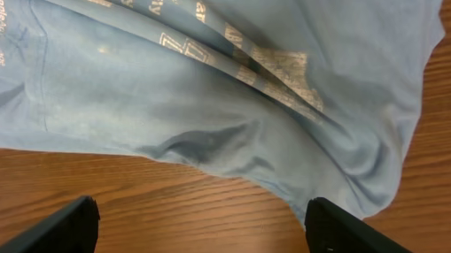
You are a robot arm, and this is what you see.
fingertips to the blue garment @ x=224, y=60 along approach axis: 0.141 meters
Hand cam up/down from the tool axis for the blue garment: up
